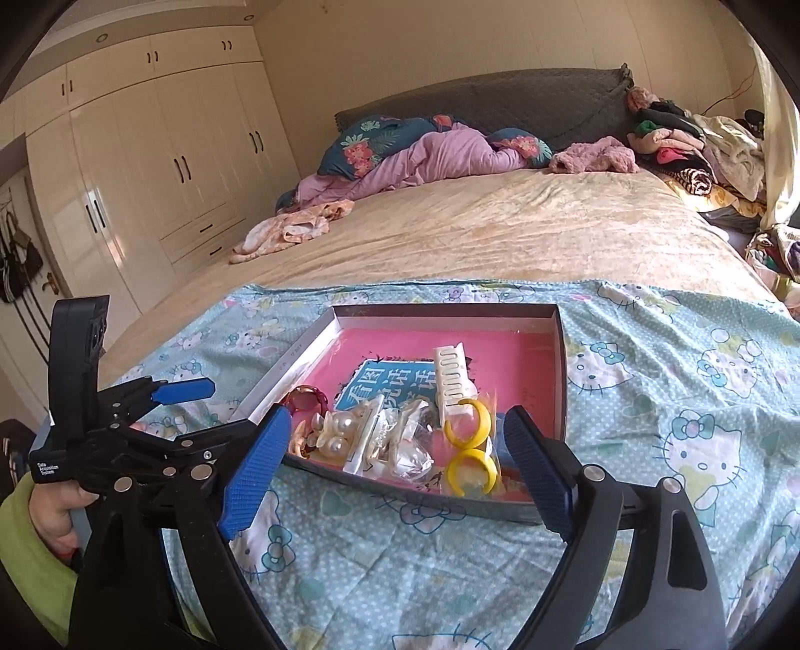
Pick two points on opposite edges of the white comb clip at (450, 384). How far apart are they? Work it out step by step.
Physical size ~ 3.0 cm
Endpoints: (436, 387), (471, 381)
Size in pixels = sqrt((471 - 436)**2 + (387 - 381)**2) = 36 px
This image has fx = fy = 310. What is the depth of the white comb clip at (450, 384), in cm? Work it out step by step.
Distance = focal length * physical size / size in pixels = 310 * 3.0 / 36 = 25.8 cm
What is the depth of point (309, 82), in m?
2.000
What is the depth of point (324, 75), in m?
1.912
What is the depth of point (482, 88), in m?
1.449
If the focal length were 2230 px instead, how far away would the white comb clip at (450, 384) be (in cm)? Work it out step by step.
Distance = focal length * physical size / size in pixels = 2230 * 3.0 / 36 = 185.8 cm
